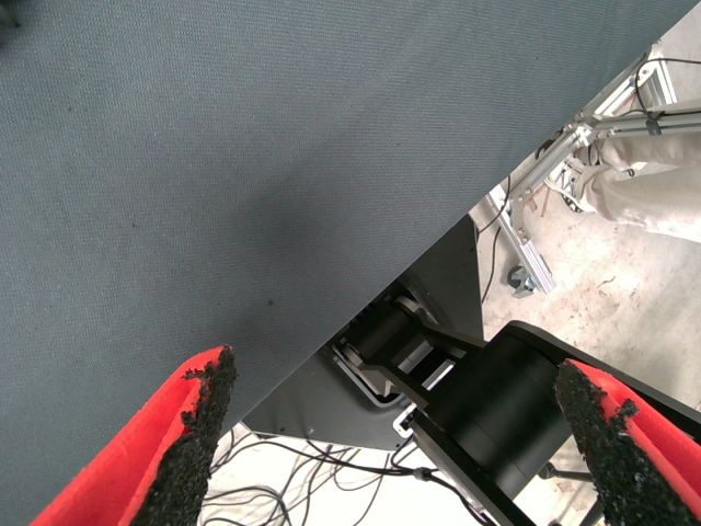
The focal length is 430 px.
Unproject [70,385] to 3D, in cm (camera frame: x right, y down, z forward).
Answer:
(-9.7, 4.0, 14.2)

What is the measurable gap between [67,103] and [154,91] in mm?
25

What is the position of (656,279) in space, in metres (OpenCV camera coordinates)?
(1.251, 0.053, 1.765)

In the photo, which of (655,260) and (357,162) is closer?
(357,162)

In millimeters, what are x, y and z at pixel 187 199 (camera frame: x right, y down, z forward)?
(-58, -23, 145)

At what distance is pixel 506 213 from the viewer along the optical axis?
1216 millimetres

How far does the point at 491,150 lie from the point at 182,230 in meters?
0.133

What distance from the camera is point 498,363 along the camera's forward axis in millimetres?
456

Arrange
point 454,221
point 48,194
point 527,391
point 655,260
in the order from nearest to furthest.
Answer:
point 48,194 < point 454,221 < point 527,391 < point 655,260

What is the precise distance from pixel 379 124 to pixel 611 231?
1.714 m

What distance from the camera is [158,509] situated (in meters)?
0.062

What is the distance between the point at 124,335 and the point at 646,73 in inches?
64.02

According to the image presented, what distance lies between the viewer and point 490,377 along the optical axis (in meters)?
0.451

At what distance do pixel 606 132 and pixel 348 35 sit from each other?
1.387 metres

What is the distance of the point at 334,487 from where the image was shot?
1.322 meters

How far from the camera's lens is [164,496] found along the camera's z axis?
64mm

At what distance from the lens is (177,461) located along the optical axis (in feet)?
0.223

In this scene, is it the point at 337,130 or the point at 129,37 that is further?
the point at 337,130

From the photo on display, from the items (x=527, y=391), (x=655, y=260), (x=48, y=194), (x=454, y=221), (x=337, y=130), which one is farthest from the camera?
(x=655, y=260)

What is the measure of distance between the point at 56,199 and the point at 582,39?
223 mm

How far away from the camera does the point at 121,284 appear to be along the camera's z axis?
14.2 cm

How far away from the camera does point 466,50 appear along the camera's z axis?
17.3cm

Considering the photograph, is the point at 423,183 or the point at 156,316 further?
the point at 423,183
